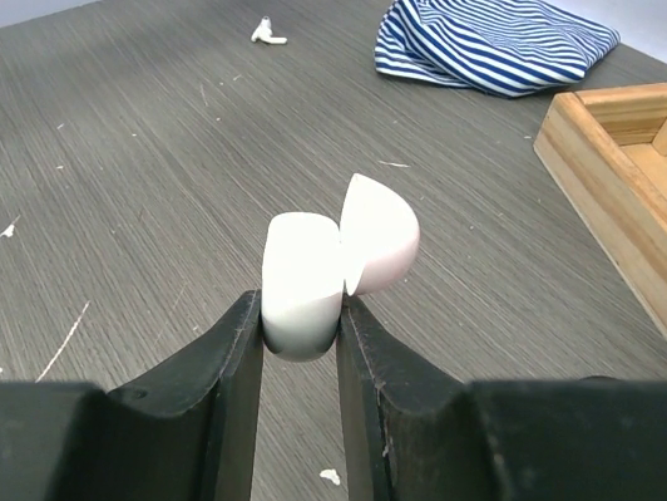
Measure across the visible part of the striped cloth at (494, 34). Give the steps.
True size ≈ 21.0 cm
Opposite edges: (387, 13), (602, 56)
Apparent size = √((602 - 387)² + (56 - 13)²) = 219 px
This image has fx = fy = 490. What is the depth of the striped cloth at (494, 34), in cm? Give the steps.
Distance from the camera = focal length × true size / apparent size = 490 × 21.0 / 219 = 47.0 cm
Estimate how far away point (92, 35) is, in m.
0.529
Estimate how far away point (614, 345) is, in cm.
29.1
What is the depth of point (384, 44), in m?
0.464
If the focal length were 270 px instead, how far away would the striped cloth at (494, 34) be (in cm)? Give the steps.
Distance from the camera = focal length × true size / apparent size = 270 × 21.0 / 219 = 25.9 cm
